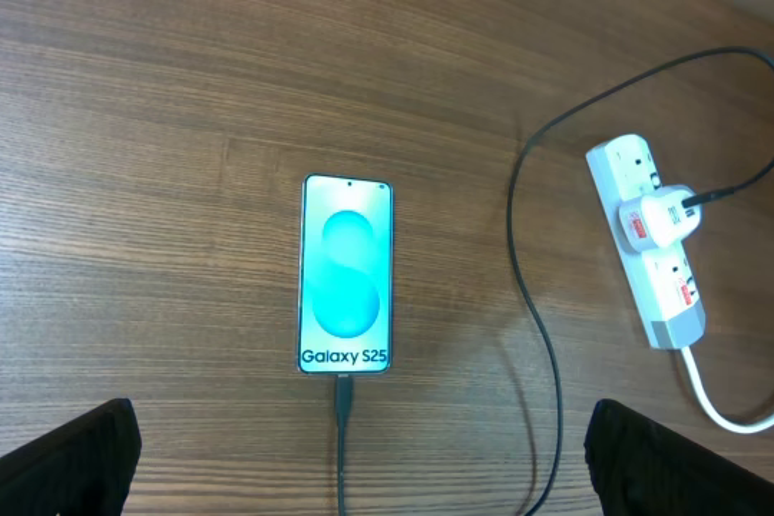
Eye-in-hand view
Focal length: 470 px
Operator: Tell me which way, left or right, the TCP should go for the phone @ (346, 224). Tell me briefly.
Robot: Left, I think.
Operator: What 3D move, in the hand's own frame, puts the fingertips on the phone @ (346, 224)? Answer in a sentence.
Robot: Go 16 mm left, 58 mm down and 254 mm forward.
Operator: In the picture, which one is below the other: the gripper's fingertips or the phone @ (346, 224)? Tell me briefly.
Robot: In the picture, the gripper's fingertips are below the phone @ (346, 224).
